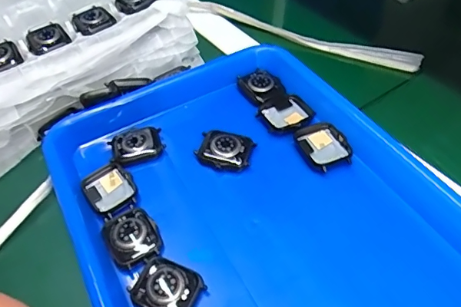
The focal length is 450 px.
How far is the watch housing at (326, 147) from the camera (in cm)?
38.1
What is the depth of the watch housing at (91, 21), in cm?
47.0
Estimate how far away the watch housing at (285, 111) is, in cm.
41.7
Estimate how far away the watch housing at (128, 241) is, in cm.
33.9
